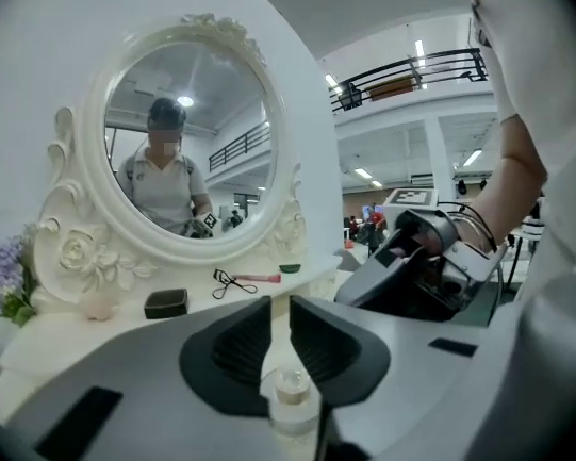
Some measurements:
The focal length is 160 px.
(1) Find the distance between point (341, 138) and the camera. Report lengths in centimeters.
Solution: 250.7 cm
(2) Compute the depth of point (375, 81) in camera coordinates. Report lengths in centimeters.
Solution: 215.1 cm
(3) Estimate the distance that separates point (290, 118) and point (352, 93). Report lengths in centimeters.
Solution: 313.8 cm
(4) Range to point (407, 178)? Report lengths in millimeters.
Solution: 4508 mm
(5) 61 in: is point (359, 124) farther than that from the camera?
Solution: yes
